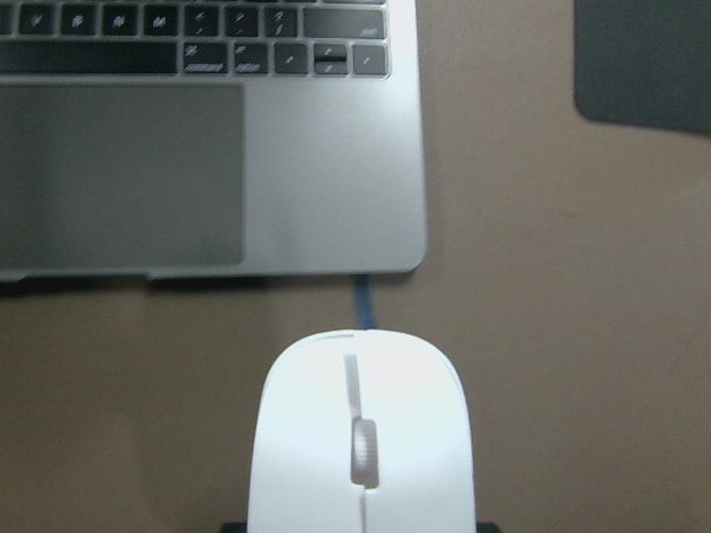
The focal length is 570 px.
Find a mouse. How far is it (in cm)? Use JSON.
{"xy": [363, 436], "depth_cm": 14.3}
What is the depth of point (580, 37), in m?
0.300
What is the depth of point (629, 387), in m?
0.271
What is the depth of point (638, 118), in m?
0.295
